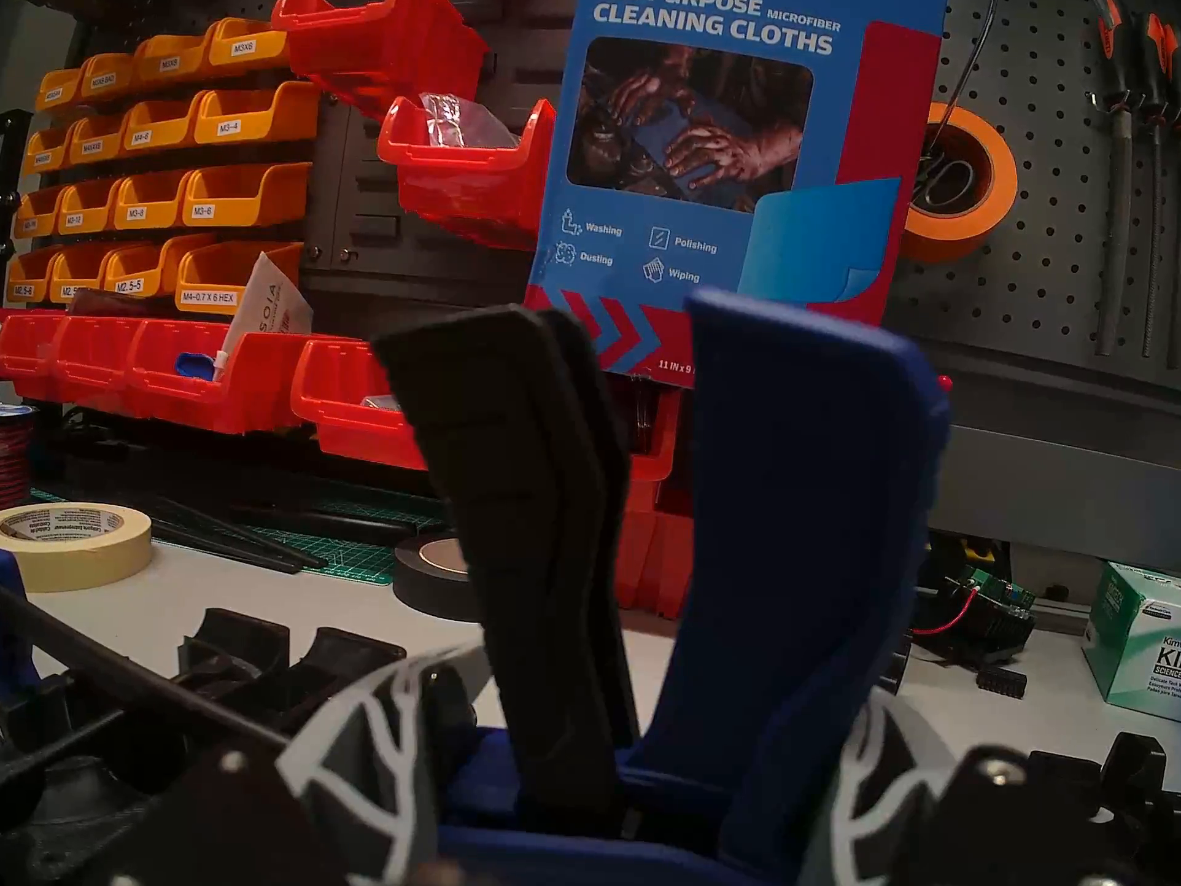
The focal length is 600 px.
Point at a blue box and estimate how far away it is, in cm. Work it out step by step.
Pixel: (730, 119)
Edge pixels: (557, 122), (910, 192)
Size in pixels = √((910 − 557)² + (192 − 122)²) = 360 px
True size ≈ 17.6 cm
Depth = focal length × true size / size in pixels = 600 × 17.6 / 360 = 29.3 cm
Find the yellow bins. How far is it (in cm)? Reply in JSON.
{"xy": [171, 183], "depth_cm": 51.6}
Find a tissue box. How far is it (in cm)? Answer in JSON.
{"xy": [1165, 655], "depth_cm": 32.1}
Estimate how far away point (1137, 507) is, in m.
0.418
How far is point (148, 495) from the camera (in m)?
0.445
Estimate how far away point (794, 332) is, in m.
0.067
